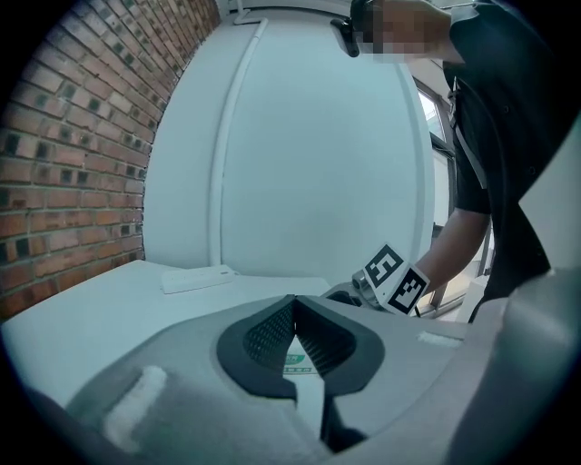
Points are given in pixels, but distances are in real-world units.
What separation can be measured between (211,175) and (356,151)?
566 mm

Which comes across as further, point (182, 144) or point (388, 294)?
point (182, 144)

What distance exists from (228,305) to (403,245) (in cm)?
74.0

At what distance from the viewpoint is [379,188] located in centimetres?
50.6

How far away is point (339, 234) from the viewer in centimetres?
51.1

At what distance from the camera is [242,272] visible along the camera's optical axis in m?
0.498

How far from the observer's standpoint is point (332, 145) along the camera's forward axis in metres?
0.476

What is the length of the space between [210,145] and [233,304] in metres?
0.554

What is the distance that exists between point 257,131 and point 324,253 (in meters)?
0.541

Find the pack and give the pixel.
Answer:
(293,363)

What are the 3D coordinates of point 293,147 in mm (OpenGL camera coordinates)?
(4, 300, -467)

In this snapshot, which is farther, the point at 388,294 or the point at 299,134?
the point at 299,134

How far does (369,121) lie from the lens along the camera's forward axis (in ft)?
1.556

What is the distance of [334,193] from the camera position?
0.495 metres

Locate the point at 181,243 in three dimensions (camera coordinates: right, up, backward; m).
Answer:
(-0.449, -0.065, -0.460)

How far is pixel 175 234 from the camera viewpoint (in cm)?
45.5

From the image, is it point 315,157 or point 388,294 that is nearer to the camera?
point 388,294

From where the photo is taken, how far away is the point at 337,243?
1.688 ft
